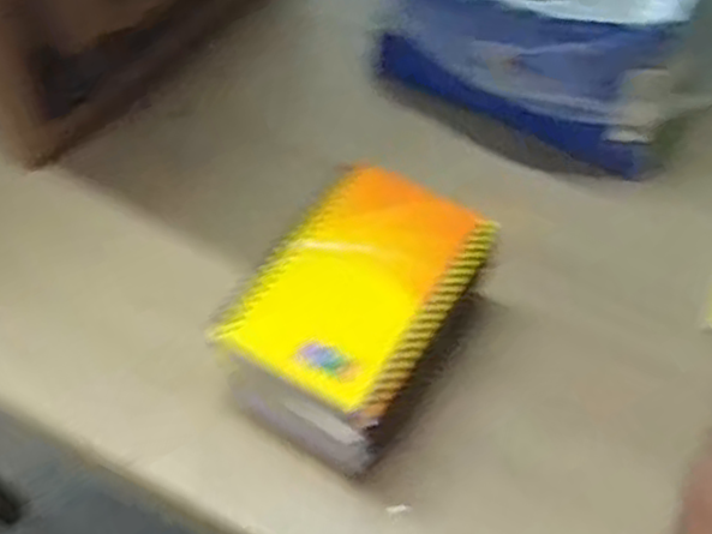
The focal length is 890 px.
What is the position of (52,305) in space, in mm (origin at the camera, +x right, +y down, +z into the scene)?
(-175, 20, 549)

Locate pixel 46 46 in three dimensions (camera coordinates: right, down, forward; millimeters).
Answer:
(-189, -138, 560)

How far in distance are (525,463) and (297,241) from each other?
0.578ft

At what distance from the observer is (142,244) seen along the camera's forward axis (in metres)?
0.574

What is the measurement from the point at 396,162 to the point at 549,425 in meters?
0.217

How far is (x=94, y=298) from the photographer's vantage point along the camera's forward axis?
21.72 inches

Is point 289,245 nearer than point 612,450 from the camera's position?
Yes

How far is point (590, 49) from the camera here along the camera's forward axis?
0.509 m

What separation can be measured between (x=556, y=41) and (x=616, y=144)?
11.3 centimetres

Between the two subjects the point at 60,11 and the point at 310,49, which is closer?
the point at 60,11

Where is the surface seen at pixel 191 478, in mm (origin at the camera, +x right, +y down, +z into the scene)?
(-83, 107, 493)

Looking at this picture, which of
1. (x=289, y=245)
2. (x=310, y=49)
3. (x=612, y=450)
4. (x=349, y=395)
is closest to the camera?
(x=349, y=395)

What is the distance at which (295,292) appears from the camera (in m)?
0.450

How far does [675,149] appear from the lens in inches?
23.48

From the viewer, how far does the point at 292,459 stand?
0.492 metres

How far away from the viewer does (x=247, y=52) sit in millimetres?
673

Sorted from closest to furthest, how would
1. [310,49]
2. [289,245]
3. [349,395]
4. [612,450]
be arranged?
[349,395] < [289,245] < [612,450] < [310,49]

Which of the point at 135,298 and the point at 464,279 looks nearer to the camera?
the point at 464,279

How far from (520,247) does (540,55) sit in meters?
0.128

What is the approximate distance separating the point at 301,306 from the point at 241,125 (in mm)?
242

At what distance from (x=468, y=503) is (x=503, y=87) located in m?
0.261

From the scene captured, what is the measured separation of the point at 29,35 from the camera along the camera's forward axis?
0.547m

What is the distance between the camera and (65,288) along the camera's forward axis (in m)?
0.555
